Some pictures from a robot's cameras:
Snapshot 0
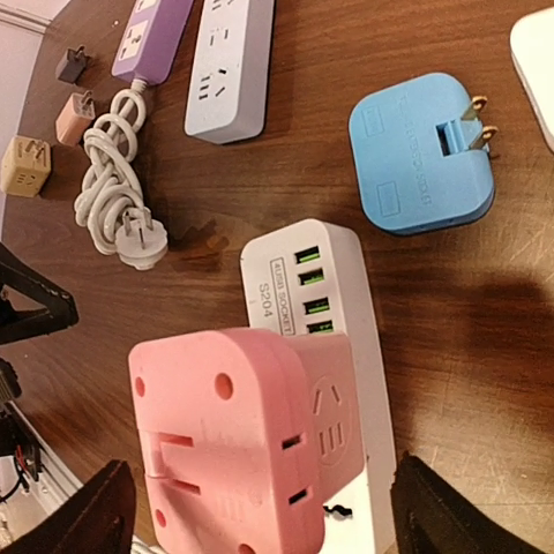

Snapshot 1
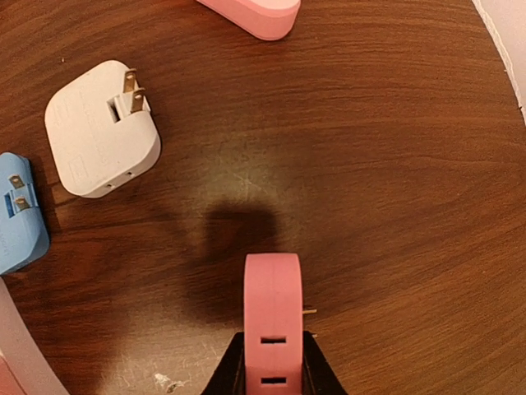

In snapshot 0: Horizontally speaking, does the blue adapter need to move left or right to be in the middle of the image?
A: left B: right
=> A
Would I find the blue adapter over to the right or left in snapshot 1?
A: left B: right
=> A
